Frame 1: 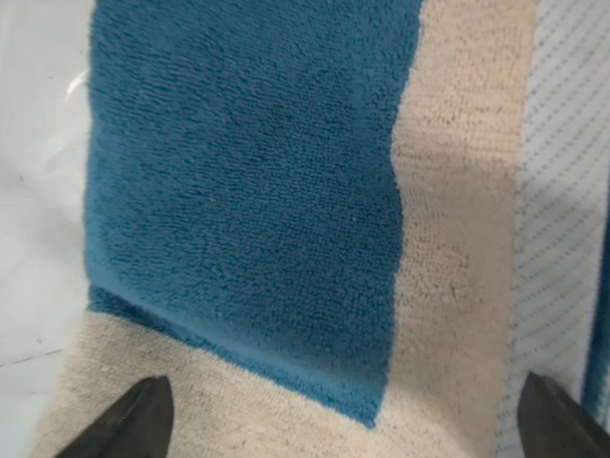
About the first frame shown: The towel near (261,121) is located 7 centimeters from the end effector's fingertips.
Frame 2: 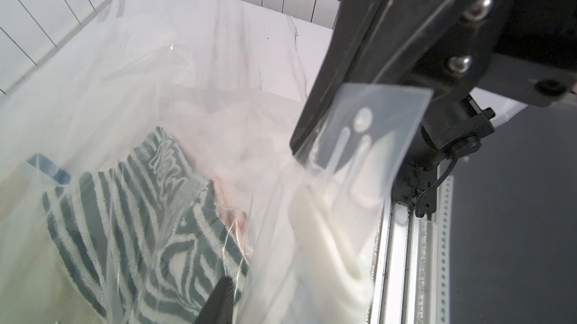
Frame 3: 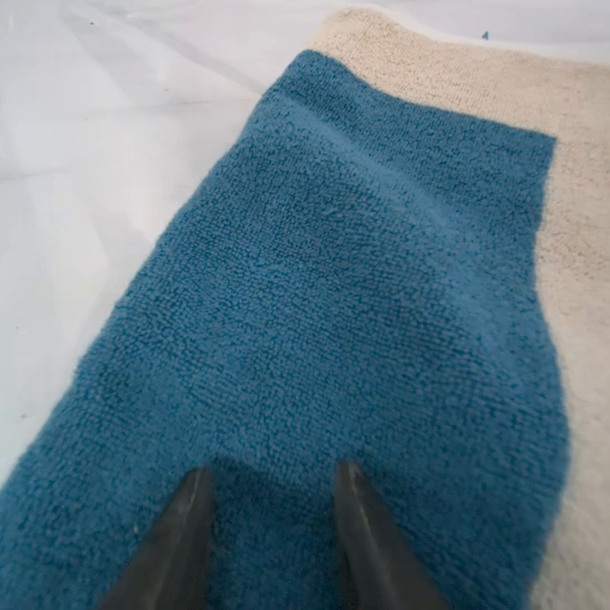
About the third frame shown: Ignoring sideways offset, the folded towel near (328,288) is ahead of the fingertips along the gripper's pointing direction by 4 centimeters.
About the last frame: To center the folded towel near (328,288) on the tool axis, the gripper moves 2 centimeters to the right and 3 centimeters up.
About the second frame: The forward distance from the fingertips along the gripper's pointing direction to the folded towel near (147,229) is 20 centimeters.
